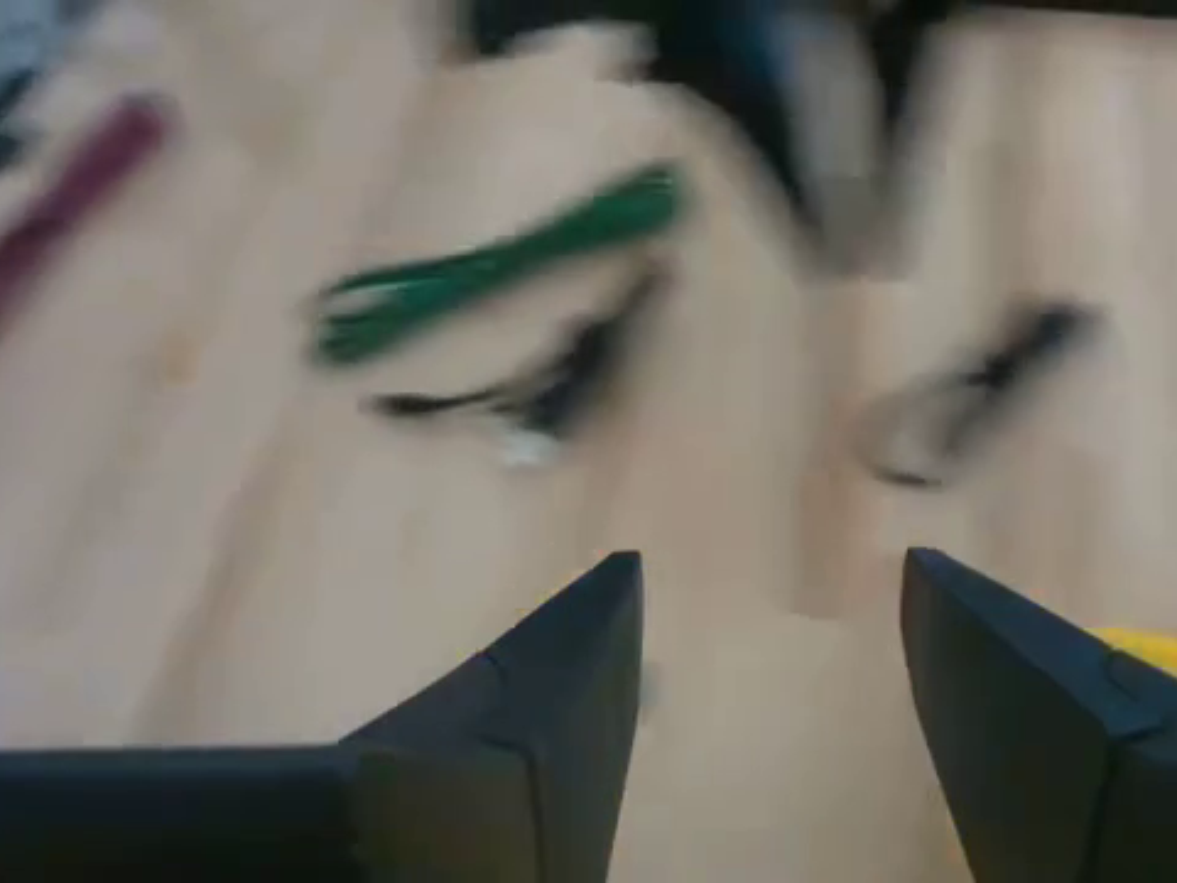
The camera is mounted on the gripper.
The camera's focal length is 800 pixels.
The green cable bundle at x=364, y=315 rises 0.6 inches from the tabletop.
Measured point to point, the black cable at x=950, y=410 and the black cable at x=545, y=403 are 6.0 inches apart.
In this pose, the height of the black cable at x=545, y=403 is 0.8 inches.
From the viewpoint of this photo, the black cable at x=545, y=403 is 11.6 inches away.
